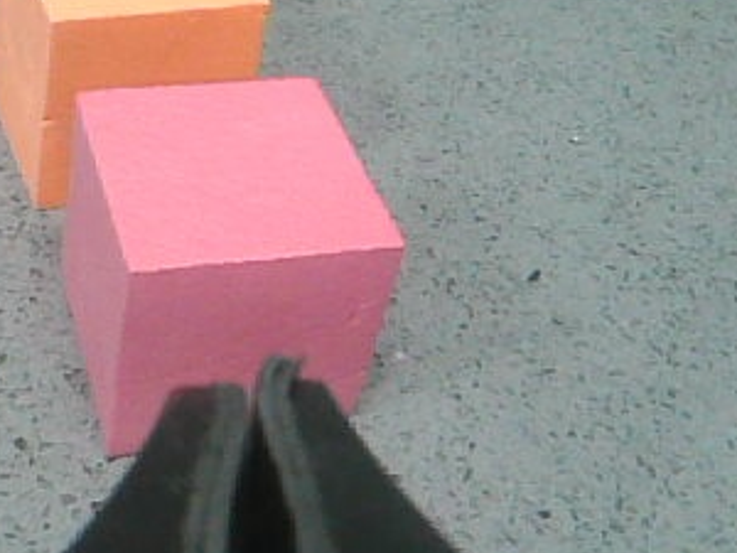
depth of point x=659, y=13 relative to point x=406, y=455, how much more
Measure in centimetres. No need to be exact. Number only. 18
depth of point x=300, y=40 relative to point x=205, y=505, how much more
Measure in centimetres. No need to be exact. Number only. 31
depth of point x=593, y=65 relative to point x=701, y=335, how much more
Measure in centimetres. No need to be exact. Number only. 9
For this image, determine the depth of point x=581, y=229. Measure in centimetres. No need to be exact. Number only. 36
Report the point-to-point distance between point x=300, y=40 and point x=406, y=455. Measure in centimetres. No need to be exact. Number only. 17
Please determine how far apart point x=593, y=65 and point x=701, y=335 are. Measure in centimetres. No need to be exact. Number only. 13
